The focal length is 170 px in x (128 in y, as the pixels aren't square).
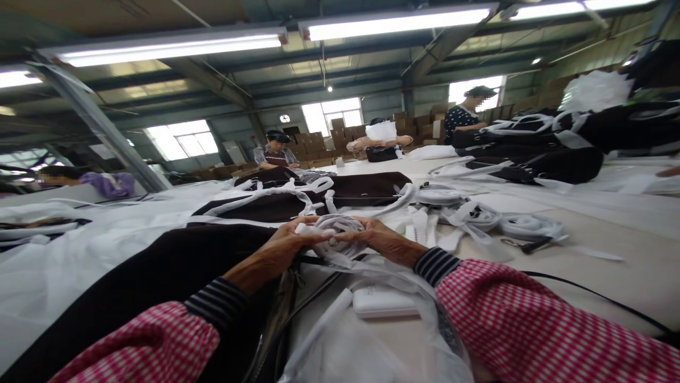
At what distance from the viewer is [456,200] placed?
40.2cm

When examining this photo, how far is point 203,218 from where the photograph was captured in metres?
0.437

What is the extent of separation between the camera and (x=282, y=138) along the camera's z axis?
1609 millimetres

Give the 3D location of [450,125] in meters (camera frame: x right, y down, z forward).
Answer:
(1.079, -0.847, 1.639)

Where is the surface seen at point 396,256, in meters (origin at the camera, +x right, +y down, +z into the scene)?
(0.089, 0.142, 0.266)

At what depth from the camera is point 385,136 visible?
1.423 metres

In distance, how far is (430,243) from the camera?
0.339 meters

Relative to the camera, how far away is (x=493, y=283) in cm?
19.9

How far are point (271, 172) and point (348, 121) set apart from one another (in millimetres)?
5076

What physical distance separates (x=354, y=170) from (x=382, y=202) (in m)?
0.892

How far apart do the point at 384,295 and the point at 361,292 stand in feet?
0.112

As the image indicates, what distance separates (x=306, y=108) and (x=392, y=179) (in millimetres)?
6086

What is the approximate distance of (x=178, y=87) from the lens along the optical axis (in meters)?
4.592

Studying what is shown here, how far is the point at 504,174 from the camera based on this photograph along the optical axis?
606 millimetres

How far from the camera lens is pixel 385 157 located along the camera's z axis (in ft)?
4.690

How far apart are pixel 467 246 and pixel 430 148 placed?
3.981 feet

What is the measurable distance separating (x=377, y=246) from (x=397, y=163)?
1156 mm

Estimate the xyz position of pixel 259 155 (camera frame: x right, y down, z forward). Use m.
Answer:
(-0.791, -0.445, 1.599)
